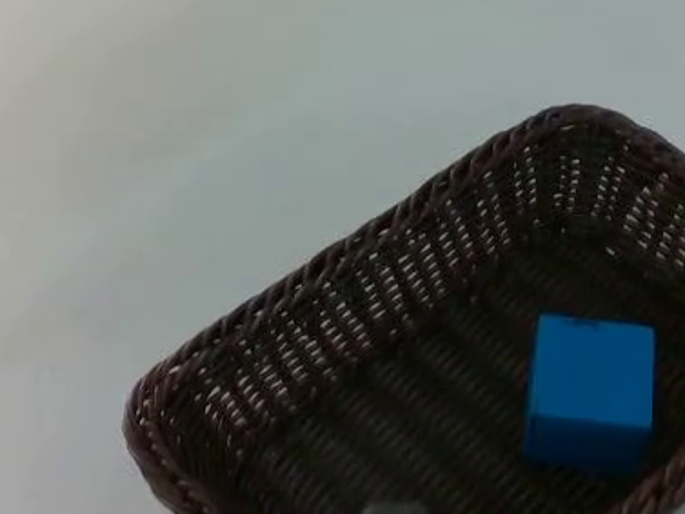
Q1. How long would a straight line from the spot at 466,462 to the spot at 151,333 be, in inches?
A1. Straight line: 7.1 in.

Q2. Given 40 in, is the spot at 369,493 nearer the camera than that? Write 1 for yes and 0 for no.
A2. 1

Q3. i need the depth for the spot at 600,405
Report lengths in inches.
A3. That's 18.2 in.

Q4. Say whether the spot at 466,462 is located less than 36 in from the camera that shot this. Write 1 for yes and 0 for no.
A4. 1

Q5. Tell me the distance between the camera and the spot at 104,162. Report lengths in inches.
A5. Around 25.9 in.

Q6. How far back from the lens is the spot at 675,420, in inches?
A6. Depth: 20.3 in.

